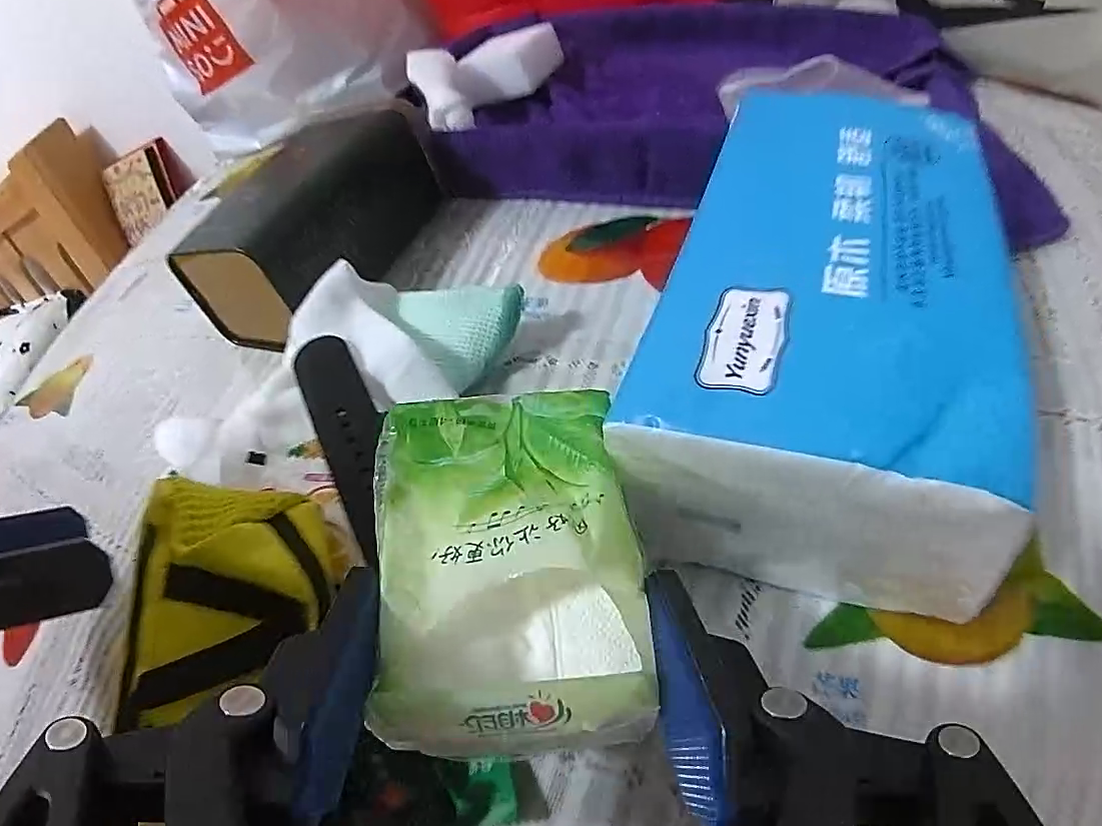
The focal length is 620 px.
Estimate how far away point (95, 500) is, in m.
0.250
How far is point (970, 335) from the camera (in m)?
0.097
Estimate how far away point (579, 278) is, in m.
0.237
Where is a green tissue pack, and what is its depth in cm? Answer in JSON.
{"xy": [513, 623], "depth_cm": 10.0}
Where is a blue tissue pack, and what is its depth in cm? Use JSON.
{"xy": [820, 420], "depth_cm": 10.0}
